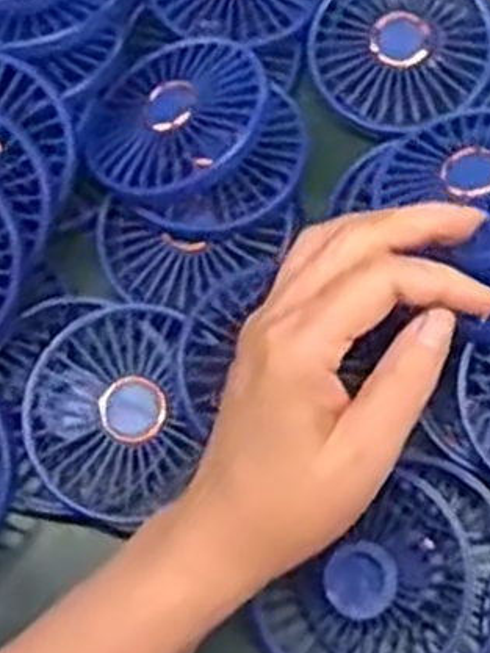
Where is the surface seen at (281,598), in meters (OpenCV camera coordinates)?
(0.015, 0.107, 0.491)

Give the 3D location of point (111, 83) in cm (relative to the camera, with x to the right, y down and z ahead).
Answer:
(-6.2, -11.2, 54.4)

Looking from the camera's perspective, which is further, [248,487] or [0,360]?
[0,360]

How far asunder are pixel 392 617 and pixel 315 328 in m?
0.145

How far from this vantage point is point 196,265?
53.2 centimetres

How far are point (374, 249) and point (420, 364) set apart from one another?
44 millimetres

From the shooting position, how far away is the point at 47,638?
44.4 centimetres

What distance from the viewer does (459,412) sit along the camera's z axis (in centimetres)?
48.4

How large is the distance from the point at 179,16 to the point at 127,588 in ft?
0.895

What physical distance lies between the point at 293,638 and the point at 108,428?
110 mm

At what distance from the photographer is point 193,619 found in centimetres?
42.4

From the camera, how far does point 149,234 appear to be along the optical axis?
539 mm

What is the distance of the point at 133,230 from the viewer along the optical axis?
540 mm

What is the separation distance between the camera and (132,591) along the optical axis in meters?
0.424

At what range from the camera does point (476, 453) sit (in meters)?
0.487

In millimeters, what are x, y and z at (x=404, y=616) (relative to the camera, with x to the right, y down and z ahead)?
(64, 114, 487)

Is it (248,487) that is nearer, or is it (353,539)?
(248,487)

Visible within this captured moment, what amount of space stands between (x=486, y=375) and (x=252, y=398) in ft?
0.395

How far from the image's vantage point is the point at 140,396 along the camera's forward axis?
0.500 metres

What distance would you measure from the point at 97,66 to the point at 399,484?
9.09 inches
